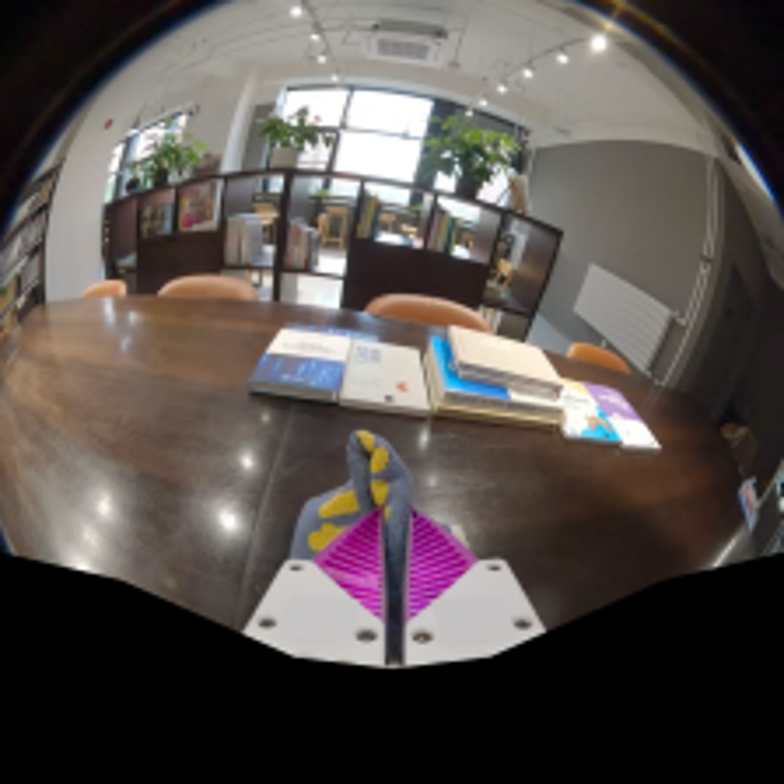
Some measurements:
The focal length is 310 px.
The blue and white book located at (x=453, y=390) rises 53 millimeters from the tabletop.
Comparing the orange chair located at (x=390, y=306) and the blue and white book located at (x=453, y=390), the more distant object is the orange chair.
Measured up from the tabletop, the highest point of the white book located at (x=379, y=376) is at 22 millimeters.
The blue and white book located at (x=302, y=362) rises 34 millimeters from the tabletop.
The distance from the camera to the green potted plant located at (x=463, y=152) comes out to 1194 millimeters.
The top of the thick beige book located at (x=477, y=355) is 88 millimeters above the tabletop.
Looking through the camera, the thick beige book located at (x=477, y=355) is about 559 millimeters away.
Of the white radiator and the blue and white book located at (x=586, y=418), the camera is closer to the blue and white book.
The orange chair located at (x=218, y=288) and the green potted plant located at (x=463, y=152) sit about 1357 millimeters from each other.
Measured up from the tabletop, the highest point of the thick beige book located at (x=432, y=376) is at 37 millimeters.
